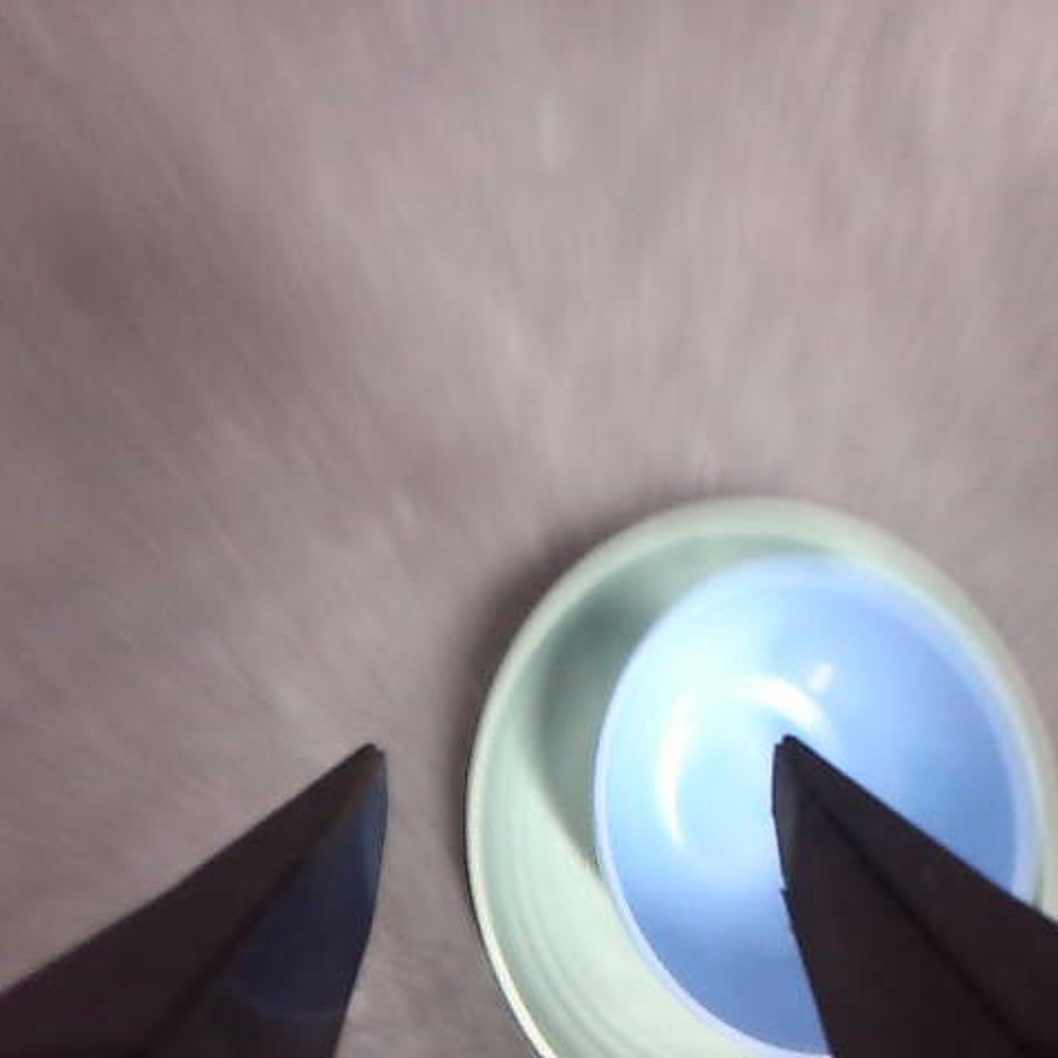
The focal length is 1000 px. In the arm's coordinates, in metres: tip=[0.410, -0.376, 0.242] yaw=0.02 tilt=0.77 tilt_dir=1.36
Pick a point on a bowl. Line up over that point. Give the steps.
Bowl: pixel (710, 783)
Going straight down, the gripper lands at: (446, 877)
Error right in the picture ≈ 0.090 m
Error up in the picture ≈ 0.030 m
Picture right, in the arm's axes = (cos(yaw), sin(yaw)) = (cos(0.02), sin(0.02)) = (1.000, 0.020)
Picture up, in the arm's axes = (-sin(yaw), cos(yaw)) = (-0.020, 1.000)
Move = error right × picture right + error up × picture up = 0.090 × (1.000, 0.020) + 0.030 × (-0.020, 1.000) = (0.089, 0.032) m
Target = tip + move = (0.410, -0.376) + (0.089, 0.032) = (0.499, -0.344) m
Distance to move = √(0.089² + 0.032²) = 0.095 m
Lined up before moving (within 0.02 m)? 0.095 ≥ 0.02, so no
